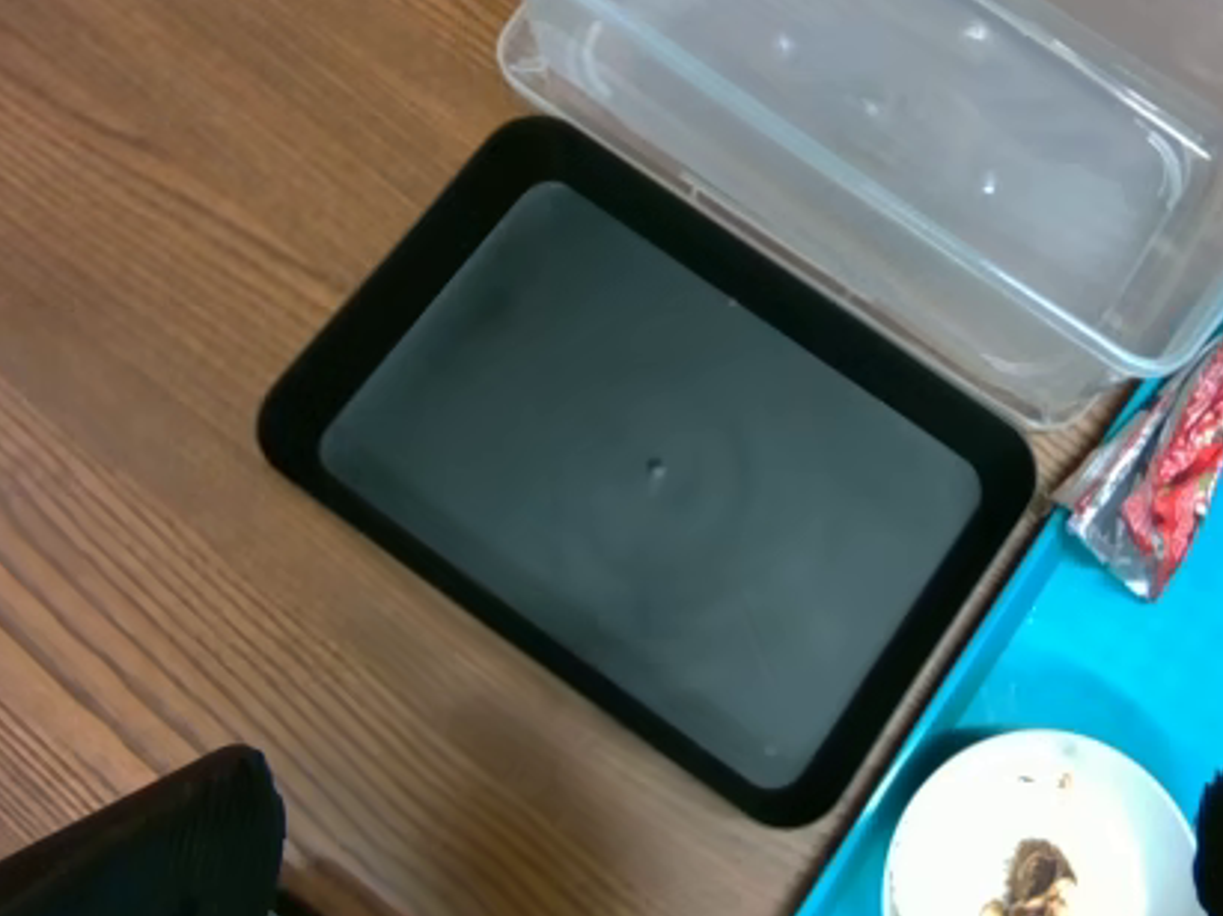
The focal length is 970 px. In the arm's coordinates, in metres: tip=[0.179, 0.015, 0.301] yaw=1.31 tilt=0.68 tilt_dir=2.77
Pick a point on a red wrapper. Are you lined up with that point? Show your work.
Red wrapper: pixel (1135, 495)
Spot straight below the gripper: (671, 707)
Error right in the picture ≈ 0.190 m
Error up in the picture ≈ 0.088 m
Picture right, in the arm's axes = (cos(yaw), sin(yaw)) = (cos(1.31), sin(1.31)) = (0.258, 0.966)
Picture up, in the arm's axes = (-sin(yaw), cos(yaw)) = (-0.966, 0.258)
Move = error right * picture right + error up * picture up = 0.190 * (0.258, 0.966) + 0.088 * (-0.966, 0.258) = (-0.036, 0.206) m
Target = tip + move = (0.179, 0.015) + (-0.036, 0.206) = (0.143, 0.221) m
Length of the move = sqrt((-0.036)^2 + 0.206^2) = 0.209 m
Lined up (within 0.02 m)? 0.209 >= 0.02, so no
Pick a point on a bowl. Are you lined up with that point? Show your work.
Bowl: pixel (1034, 786)
Spot straight below the gripper: (671, 707)
Error right in the picture ≈ 0.144 m
Error up in the picture ≈ -0.029 m
Picture right, in the arm's axes = (cos(yaw), sin(yaw)) = (cos(1.31), sin(1.31)) = (0.258, 0.966)
Picture up, in the arm's axes = (-sin(yaw), cos(yaw)) = (-0.966, 0.258)
Move = error right * picture right + error up * picture up = 0.144 * (0.258, 0.966) + (-0.029) * (-0.966, 0.258) = (0.065, 0.132) m
Target = tip + move = (0.179, 0.015) + (0.065, 0.132) = (0.244, 0.147) m
Length of the move = sqrt(0.065^2 + 0.132^2) = 0.147 m
Lined up (within 0.02 m)? 0.147 >= 0.02, so no
